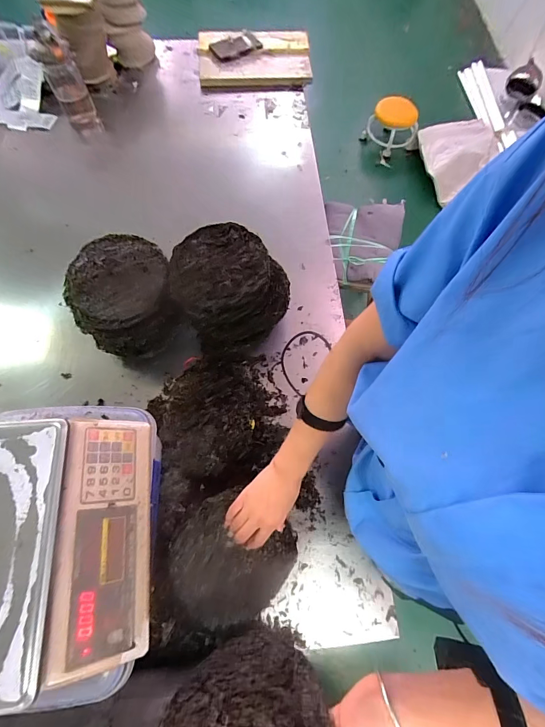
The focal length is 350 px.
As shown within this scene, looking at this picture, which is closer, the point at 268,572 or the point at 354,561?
the point at 268,572

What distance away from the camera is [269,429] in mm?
773

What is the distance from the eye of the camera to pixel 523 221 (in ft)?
0.683

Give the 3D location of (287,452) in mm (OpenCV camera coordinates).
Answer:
(24, 139, 539)

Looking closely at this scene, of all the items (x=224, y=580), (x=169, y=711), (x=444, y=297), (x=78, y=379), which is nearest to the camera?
(x=444, y=297)

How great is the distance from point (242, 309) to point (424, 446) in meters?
0.520

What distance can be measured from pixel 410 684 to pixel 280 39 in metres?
1.795

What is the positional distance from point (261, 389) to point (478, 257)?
0.632 m

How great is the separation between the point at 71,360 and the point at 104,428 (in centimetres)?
38.5

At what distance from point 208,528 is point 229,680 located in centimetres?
22.0

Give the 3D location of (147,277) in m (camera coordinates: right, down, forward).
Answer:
(-0.259, -0.179, 0.737)

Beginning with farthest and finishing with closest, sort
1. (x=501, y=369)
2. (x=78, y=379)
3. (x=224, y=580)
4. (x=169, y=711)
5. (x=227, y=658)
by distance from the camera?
(x=78, y=379) → (x=224, y=580) → (x=227, y=658) → (x=169, y=711) → (x=501, y=369)

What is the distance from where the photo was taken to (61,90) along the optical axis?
1132mm

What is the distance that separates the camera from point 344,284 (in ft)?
4.065

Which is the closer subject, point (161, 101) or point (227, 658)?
point (227, 658)

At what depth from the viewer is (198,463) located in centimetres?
72.3

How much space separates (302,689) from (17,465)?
44.6cm

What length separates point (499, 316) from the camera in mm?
217

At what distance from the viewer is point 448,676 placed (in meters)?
0.321

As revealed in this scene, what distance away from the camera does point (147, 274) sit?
740 mm

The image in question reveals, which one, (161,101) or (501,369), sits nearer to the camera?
(501,369)

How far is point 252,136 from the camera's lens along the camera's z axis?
123.0cm

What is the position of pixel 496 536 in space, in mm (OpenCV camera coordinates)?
(135, 104, 201)
